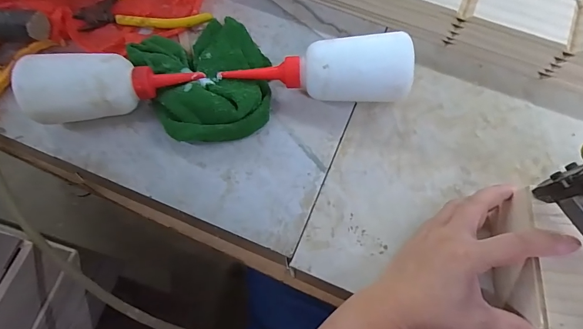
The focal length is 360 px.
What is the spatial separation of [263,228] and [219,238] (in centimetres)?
4.3

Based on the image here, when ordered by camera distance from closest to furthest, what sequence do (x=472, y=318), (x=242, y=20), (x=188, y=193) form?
(x=472, y=318) < (x=188, y=193) < (x=242, y=20)

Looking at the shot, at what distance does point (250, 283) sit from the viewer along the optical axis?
0.469m

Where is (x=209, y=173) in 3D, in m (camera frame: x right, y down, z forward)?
(-0.078, 0.009, 0.339)

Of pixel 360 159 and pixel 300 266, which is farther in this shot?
pixel 360 159

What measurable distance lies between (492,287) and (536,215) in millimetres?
78

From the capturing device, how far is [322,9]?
16.03 inches

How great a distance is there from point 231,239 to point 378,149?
0.163 meters

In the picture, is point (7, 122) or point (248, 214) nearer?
point (248, 214)

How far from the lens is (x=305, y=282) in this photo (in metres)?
0.312

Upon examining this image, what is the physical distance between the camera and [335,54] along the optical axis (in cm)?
31.9

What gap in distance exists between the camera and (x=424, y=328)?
24.1 cm

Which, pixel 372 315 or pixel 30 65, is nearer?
pixel 372 315

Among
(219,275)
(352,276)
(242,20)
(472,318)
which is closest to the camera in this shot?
(472,318)

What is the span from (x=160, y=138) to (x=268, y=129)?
107 mm

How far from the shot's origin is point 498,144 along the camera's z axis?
345 millimetres

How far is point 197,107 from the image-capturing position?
0.328 meters

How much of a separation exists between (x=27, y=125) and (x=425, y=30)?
42.3 cm

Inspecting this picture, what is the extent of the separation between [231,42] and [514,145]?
0.293 meters

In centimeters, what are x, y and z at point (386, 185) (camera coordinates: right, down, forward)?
(8.8, 2.0, 33.3)

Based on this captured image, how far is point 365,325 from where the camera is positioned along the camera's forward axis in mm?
239

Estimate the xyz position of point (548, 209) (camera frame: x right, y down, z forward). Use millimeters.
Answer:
(183, 32, 255)

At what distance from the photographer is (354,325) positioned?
0.791 ft
